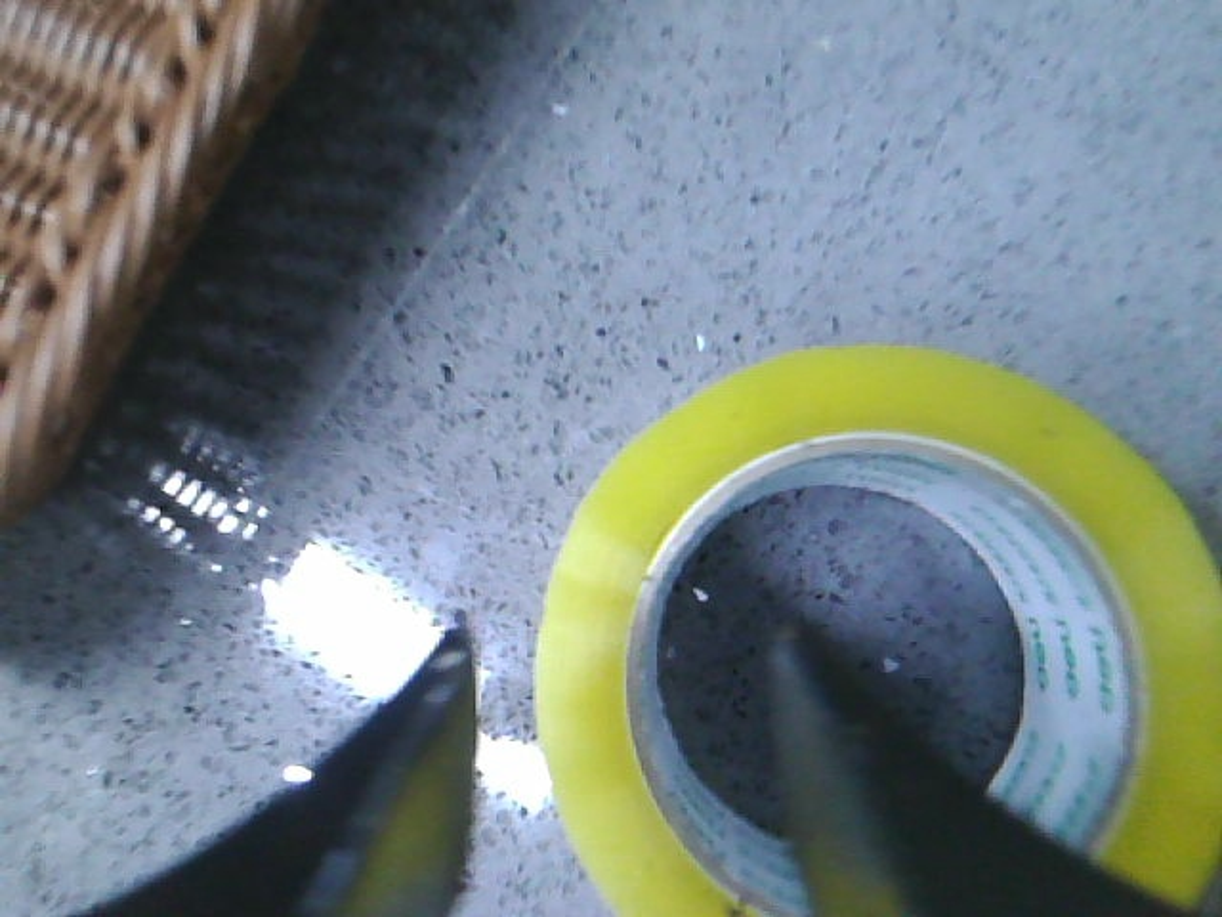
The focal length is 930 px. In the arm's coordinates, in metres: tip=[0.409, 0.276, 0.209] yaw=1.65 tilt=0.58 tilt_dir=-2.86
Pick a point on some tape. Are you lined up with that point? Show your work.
Tape: at (1100, 564)
Going straight down, the gripper lands at: (652, 679)
Error right in the picture: about 0.073 m
Error up in the picture: about 0.016 m
Picture right, in the arm's axes = (cos(yaw), sin(yaw)) = (cos(1.65), sin(1.65)) = (-0.079, 0.997)
Picture up, in the arm's axes = (-sin(yaw), cos(yaw)) = (-0.997, -0.079)
Move = error right * picture right + error up * picture up = 0.073 * (-0.079, 0.997) + 0.016 * (-0.997, -0.079) = (-0.022, 0.072) m
New position = tip + move = (0.409, 0.276) + (-0.022, 0.072) = (0.387, 0.348) m
Length of the move = sqrt((-0.022)^2 + 0.072^2) = 0.075 m
Lined up (within 0.02 m)? 0.075 >= 0.02, so no
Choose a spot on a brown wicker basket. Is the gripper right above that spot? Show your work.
Brown wicker basket: at (134, 100)
Going straight down, the gripper lands at: (652, 679)
Error right in the picture: about -0.086 m
Error up in the picture: about 0.102 m
Picture right, in the arm's axes = (cos(yaw), sin(yaw)) = (cos(1.65), sin(1.65)) = (-0.079, 0.997)
Picture up, in the arm's axes = (-sin(yaw), cos(yaw)) = (-0.997, -0.079)
Move = error right * picture right + error up * picture up = -0.086 * (-0.079, 0.997) + 0.102 * (-0.997, -0.079) = (-0.095, -0.094) m
New position = tip + move = (0.409, 0.276) + (-0.095, -0.094) = (0.314, 0.182) m
Length of the move = sqrt((-0.095)^2 + (-0.094)^2) = 0.134 m
Lined up (within 0.02 m)? 0.134 >= 0.02, so no
